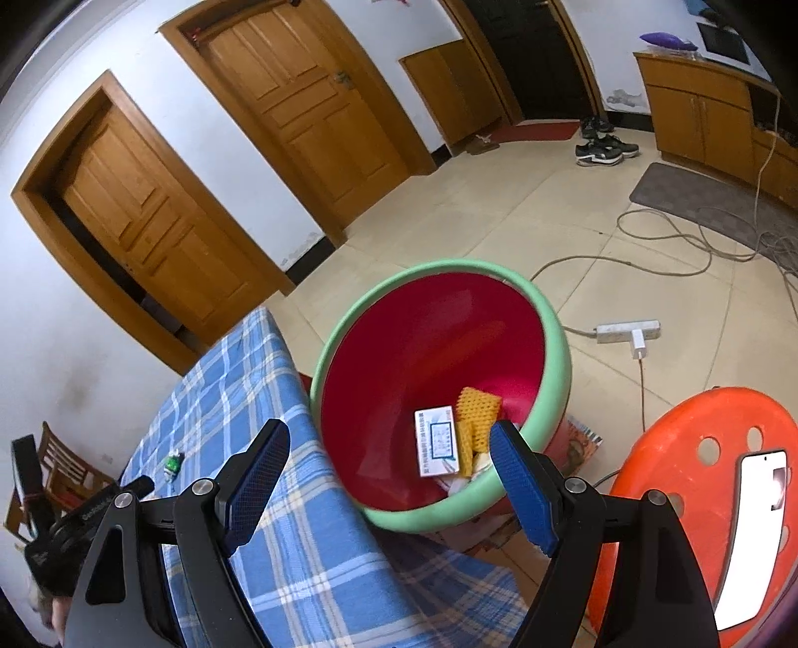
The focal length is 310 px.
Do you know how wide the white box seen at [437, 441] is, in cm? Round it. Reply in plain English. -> The white box seen at [437, 441] is approximately 5 cm in width.
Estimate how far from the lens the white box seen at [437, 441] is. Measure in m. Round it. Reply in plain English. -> The white box seen at [437, 441] lies at roughly 0.37 m from the camera.
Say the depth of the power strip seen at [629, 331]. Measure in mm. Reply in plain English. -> The power strip seen at [629, 331] lies at roughly 605 mm from the camera.
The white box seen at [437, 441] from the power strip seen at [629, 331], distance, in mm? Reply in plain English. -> The 3D distance between the white box seen at [437, 441] and the power strip seen at [629, 331] comes to 601 mm.
